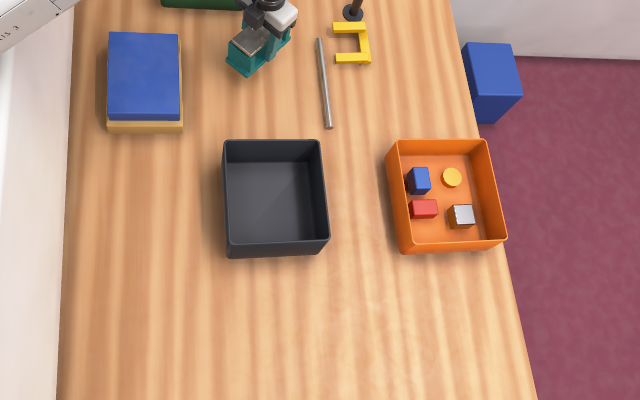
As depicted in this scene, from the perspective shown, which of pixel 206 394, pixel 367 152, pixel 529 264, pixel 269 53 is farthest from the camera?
pixel 529 264

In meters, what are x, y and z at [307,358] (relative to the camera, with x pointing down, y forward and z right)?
(0.286, 1.011, -0.023)

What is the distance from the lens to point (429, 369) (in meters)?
1.05

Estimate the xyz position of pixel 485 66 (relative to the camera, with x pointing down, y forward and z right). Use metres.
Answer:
(-0.471, 1.980, 0.584)

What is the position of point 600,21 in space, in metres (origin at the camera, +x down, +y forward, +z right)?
(-0.679, 2.134, 1.067)

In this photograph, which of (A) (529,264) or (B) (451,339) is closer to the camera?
(B) (451,339)

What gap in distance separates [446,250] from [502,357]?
0.758 feet

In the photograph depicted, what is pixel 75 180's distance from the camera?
103.5 cm

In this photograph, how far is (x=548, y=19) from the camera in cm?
208.6

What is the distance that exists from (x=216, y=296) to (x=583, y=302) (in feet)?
4.90

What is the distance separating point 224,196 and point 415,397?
0.51 m

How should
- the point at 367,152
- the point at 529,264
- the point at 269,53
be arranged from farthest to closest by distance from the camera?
the point at 529,264 > the point at 367,152 > the point at 269,53

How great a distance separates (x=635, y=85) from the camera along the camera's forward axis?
7.879 ft

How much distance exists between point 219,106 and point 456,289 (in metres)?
0.60

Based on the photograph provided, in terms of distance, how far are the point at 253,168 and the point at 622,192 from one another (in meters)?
1.70

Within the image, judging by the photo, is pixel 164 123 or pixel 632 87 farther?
pixel 632 87

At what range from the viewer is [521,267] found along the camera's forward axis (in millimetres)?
1982

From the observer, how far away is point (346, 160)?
1167 mm

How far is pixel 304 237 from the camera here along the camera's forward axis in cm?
108.5

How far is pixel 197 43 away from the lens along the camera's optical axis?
3.904 feet

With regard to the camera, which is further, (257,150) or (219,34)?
(219,34)

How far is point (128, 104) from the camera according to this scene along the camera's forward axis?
1.04m

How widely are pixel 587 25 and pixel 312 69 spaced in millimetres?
1442
